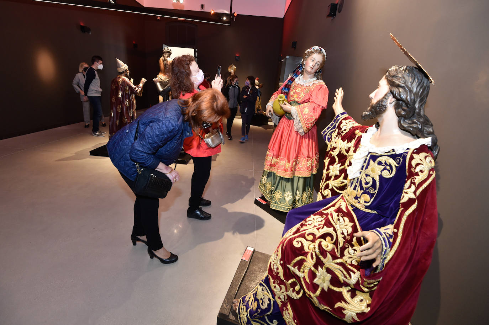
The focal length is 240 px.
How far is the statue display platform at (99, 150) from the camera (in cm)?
435.2
